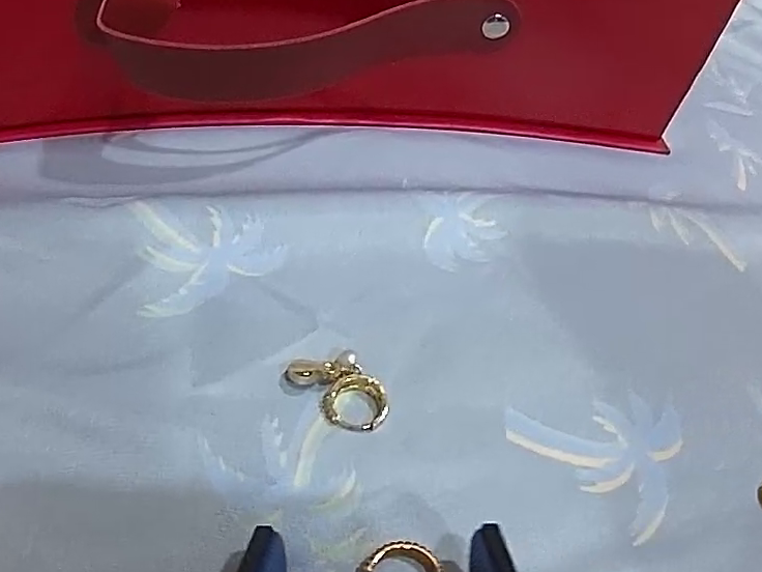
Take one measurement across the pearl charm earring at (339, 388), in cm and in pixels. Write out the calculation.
Actual span ≈ 2.4 cm
Edge pixels: (309, 360), (379, 425)
Span in pixels = √((379 − 309)² + (425 − 360)²) = 96 px
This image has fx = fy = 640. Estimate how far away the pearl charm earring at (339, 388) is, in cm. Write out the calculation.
Distance from the camera = focal length × actual span / span in pixels = 640 × 2.4 / 96 = 16.0 cm
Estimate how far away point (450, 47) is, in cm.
20.0
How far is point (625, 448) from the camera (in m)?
0.157
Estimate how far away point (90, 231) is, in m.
0.170
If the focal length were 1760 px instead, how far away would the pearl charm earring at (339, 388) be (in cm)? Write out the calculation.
Distance from the camera = focal length × actual span / span in pixels = 1760 × 2.4 / 96 = 44.0 cm
